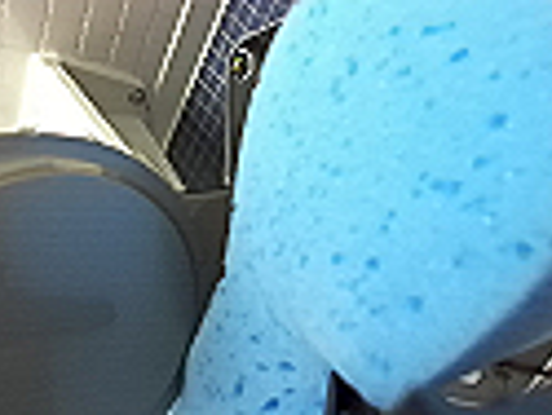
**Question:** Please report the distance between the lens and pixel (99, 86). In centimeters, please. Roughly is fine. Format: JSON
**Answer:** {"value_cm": 100}

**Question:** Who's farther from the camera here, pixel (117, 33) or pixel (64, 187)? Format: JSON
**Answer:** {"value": "pixel (117, 33)"}

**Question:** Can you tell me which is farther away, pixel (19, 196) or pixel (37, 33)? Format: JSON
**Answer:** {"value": "pixel (37, 33)"}

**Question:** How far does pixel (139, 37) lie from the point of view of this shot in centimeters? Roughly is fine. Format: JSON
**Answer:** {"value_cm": 100}

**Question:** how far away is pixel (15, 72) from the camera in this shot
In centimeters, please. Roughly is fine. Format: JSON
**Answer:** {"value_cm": 92}

